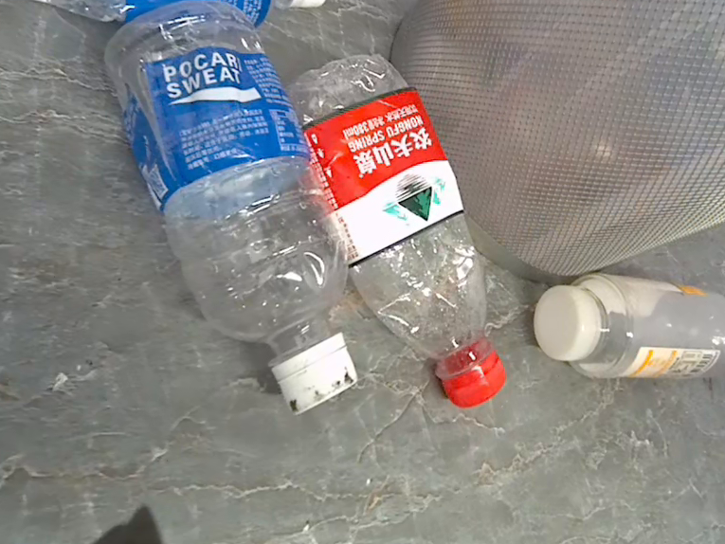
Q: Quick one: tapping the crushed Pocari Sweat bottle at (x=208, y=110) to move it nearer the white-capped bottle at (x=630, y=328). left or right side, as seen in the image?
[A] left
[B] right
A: A
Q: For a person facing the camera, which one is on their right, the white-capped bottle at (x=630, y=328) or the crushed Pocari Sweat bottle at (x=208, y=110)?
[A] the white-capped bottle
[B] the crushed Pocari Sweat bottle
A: B
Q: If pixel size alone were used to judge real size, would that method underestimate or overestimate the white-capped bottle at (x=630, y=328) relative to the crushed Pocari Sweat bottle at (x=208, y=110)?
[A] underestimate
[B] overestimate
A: A
